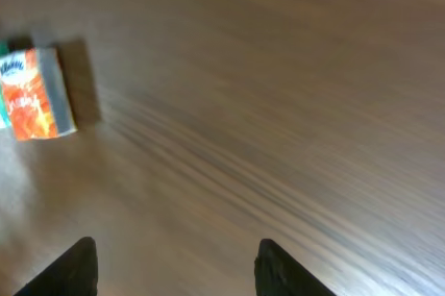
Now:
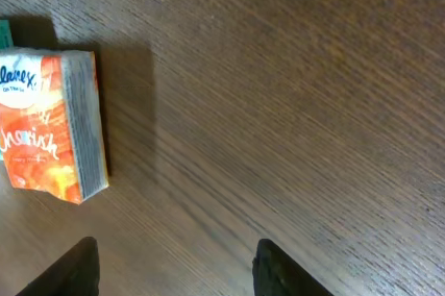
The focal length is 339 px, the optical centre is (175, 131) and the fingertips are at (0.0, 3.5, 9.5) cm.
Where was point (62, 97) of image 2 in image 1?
[38, 70]
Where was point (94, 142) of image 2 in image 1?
[61, 98]
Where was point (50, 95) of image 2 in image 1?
[32, 71]
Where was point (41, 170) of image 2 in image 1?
[32, 120]
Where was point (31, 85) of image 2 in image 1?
[21, 68]
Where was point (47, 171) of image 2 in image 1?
[36, 120]
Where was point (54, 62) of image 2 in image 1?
[32, 51]
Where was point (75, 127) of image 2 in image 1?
[48, 88]
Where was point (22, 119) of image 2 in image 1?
[18, 90]
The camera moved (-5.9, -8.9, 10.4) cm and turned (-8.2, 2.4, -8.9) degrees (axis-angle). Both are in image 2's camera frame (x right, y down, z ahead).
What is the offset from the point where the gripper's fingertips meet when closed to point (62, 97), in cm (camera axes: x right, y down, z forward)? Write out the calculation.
Same point in image 1: (38, 70)
Lens distortion: small
Without the rotation = (38, 70) rotated by (8.2, -2.4, 8.9) degrees = (31, -6)
Parallax in y = -6 − 97 = -103 px
Pixels from centre = -6 − 131 = -137 px
Depth = (focal length × move down − pixels from centre × move ahead) ÷ parallax = (339 × (-8.9) − (-137) × 10.4) ÷ (-103) = (-3017.1 − (-1424.8)) ÷ (-103) = -1592.3 ÷ (-103) = 15.5 cm
Right of the camera = (x − centre x) × depth ÷ focal length = (62 − 175) × 15.5 ÷ 339 = -5.2 cm
Down from the camera = (y − centre y) × depth ÷ focal length = (97 − 131) × 15.5 ÷ 339 = -1.6 cm
Offset = (right, down, depth) − fingertips = (-5.2, -1.6, 15.5) − (0.0, 3.5, 9.5) = (-5.2, -5.1, 6.0) cm
Would closing now pinch that exact spot? no
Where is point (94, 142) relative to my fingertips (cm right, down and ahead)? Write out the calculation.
Same point in image 1: (61, 98)
Lens distortion: small
Without the rotation = (61, 98) rotated by (8.2, -2.4, 8.9) degrees = (52, 28)
Parallax in y = 28 − 142 = -114 px
Pixels from centre = 28 − 131 = -103 px
Depth = (focal length × move down − pixels from centre × move ahead) ÷ parallax = (339 × (-8.9) − (-103) × 10.4) ÷ (-114) = (-3017.1 − (-1071.2)) ÷ (-114) = -1945.9 ÷ (-114) = 17.1 cm
Right of the camera = (x − centre x) × depth ÷ focal length = (94 − 175) × 17.1 ÷ 339 = -4.1 cm
Down from the camera = (y − centre y) × depth ÷ focal length = (142 − 131) × 17.1 ÷ 339 = 0.6 cm
Offset = (right, down, depth) − fingertips = (-4.1, 0.6, 17.1) − (0.0, 3.5, 9.5) = (-4.1, -2.9, 7.6) cm
Would closing now pinch that exact spot? no
